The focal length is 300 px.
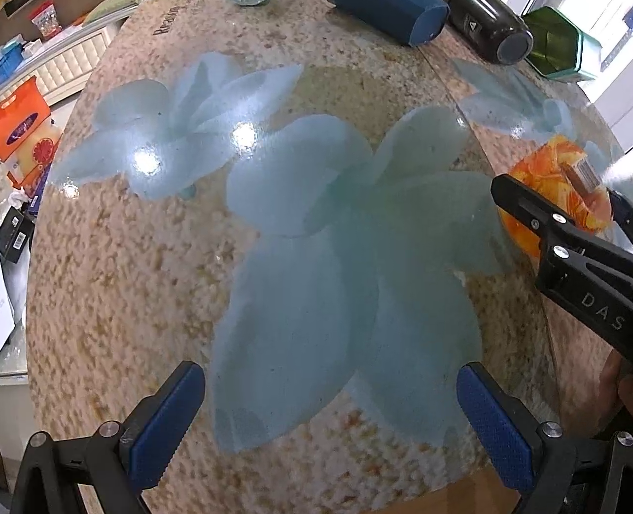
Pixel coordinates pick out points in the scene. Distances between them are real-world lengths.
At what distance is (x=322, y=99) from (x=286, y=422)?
19.1cm

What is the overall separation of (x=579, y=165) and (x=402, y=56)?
0.591 feet

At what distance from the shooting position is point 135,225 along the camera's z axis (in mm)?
145

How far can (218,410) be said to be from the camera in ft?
0.385

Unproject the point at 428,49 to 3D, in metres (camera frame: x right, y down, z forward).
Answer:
(0.103, -0.203, 0.227)

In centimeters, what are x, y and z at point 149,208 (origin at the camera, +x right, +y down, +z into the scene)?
(-9.3, -2.8, 14.9)

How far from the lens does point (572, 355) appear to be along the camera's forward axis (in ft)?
0.438

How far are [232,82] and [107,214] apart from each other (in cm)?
12.5

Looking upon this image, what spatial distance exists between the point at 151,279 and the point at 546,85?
44.2 cm

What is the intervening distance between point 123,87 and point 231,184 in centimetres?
16.2

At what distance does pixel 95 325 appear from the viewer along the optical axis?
0.410ft

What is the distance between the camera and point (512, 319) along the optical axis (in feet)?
0.459

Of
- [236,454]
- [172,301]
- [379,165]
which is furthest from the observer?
[379,165]

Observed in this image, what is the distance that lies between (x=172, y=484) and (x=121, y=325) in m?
0.083

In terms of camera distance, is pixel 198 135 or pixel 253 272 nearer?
pixel 253 272

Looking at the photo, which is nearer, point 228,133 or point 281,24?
point 228,133

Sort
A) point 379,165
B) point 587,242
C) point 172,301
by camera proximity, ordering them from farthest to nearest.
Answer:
point 379,165 > point 172,301 > point 587,242

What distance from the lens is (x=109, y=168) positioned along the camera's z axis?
0.518 feet

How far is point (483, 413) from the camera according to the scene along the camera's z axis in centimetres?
7.8

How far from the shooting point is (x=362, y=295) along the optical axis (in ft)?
0.459

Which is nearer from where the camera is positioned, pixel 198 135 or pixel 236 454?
pixel 236 454

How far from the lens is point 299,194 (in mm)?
157

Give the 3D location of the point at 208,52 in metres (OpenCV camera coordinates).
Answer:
(-0.094, -0.176, 0.204)
